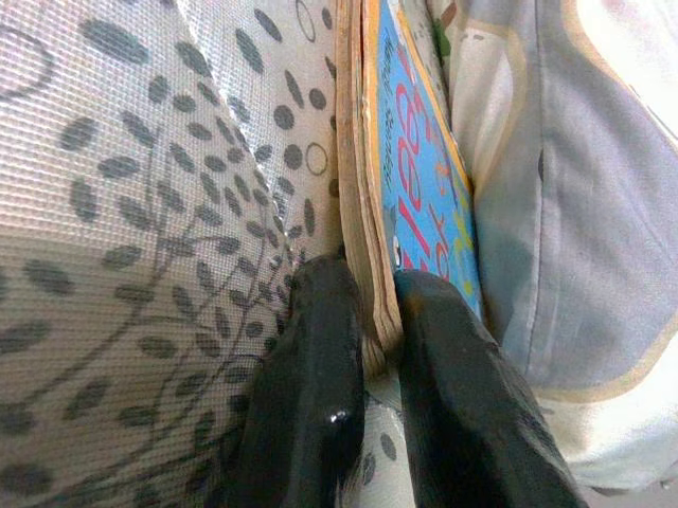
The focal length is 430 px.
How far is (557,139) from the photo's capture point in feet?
0.772

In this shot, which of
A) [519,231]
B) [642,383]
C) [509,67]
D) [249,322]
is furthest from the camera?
[509,67]

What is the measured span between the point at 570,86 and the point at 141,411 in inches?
10.20

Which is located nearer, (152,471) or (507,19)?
(152,471)

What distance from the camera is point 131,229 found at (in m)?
0.064

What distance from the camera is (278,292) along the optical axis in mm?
85

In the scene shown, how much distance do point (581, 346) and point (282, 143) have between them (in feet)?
0.604

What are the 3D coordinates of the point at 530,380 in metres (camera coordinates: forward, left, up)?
(0.218, -0.095, -0.065)

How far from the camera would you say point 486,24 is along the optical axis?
0.287 m

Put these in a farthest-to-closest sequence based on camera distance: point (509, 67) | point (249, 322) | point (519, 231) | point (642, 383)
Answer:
point (509, 67) > point (519, 231) > point (642, 383) > point (249, 322)

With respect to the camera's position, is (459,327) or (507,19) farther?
(507,19)

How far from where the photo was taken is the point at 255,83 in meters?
0.090

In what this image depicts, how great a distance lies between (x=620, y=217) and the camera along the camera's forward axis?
20.8 centimetres

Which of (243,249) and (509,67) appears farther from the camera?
(509,67)

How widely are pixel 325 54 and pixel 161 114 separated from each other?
0.182 feet

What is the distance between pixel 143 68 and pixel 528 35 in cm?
26.5

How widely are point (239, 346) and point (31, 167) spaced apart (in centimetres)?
4.1

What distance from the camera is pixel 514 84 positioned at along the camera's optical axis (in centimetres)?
26.8

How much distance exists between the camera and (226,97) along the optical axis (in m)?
0.084

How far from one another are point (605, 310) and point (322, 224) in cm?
16.9

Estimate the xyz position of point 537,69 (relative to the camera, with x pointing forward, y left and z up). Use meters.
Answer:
(0.254, -0.116, 0.109)

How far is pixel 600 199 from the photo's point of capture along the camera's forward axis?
214 millimetres

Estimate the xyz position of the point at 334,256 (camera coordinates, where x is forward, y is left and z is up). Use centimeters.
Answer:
(9.7, 0.2, -0.1)
